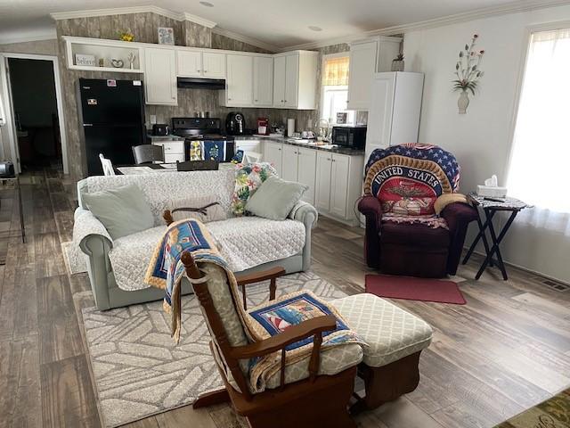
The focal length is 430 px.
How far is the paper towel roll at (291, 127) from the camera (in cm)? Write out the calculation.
Edge pixels: (291, 118), (290, 137)
Real size ≈ 31.4 cm
Size in the image = √((291 - 290)² + (137 - 118)²) = 19 px
Distance from the camera = focal length × real size / size in the image = 430 × 31.4 / 19 = 710.6 cm
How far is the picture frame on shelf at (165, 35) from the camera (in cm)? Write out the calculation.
Edge pixels: (165, 27), (165, 45)
Real size ≈ 27.3 cm
Size in the image = 45 - 27 = 18 px
Distance from the camera = focal length × real size / size in the image = 430 × 27.3 / 18 = 652.2 cm
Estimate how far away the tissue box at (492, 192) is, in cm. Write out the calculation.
Edge pixels: (476, 190), (507, 192)
Real size ≈ 26.9 cm
Size in the image = √((507 - 476)² + (192 - 190)²) = 31 px
Distance from the camera = focal length × real size / size in the image = 430 × 26.9 / 31 = 373.1 cm
